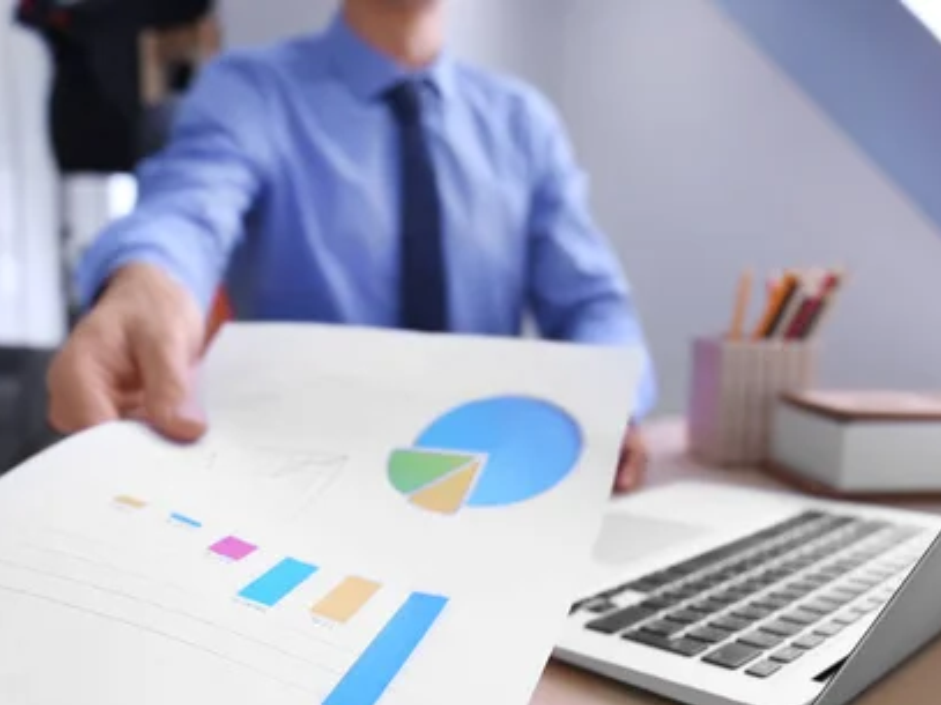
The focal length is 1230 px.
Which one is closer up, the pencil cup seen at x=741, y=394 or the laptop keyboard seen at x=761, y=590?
That would be the laptop keyboard.
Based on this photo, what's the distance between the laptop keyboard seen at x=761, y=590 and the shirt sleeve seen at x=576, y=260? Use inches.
Around 30.6 in, point to point.
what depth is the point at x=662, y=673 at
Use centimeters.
Estimated at 58.2 cm.
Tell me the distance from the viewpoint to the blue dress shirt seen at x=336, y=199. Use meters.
Depth: 1.378 m.
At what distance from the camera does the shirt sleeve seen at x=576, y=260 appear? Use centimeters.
It's roughly 137.8 cm from the lens.
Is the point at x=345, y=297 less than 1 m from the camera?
No
